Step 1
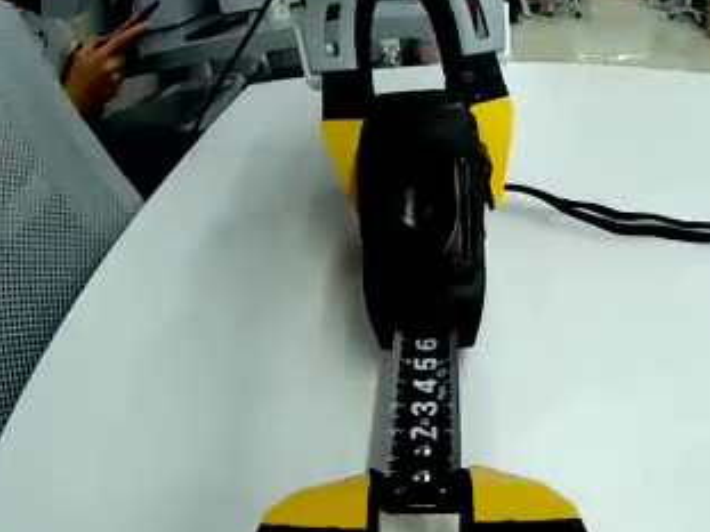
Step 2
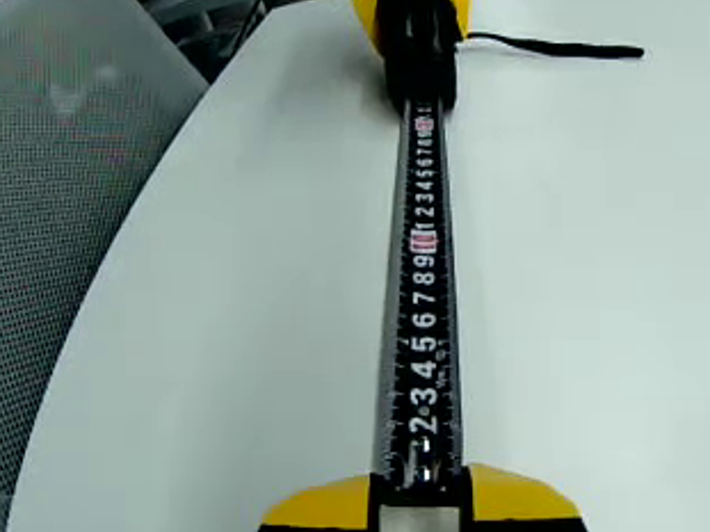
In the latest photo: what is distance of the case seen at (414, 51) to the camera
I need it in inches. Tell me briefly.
Depth: 10.3 in.
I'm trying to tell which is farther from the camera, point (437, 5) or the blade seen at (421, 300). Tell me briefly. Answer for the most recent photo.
Point (437, 5), I'd say.
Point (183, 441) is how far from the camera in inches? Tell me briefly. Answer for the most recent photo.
Maybe 6.9 in.
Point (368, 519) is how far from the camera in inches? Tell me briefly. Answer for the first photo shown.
Roughly 3.3 in from the viewpoint.
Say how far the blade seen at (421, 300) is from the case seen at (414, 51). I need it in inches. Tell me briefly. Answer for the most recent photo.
Around 6.4 in.
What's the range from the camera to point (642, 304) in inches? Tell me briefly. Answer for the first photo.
Its depth is about 7.3 in.
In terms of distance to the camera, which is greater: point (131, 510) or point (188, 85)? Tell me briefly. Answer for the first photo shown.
That's point (188, 85).
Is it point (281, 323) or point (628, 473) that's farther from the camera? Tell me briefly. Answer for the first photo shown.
It's point (281, 323).
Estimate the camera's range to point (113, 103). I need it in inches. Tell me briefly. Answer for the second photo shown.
Point (113, 103) sits about 13.7 in away.
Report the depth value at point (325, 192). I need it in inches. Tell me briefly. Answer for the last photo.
Close to 10.3 in.
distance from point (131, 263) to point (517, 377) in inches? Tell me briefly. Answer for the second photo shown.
I'd say 8.6 in.
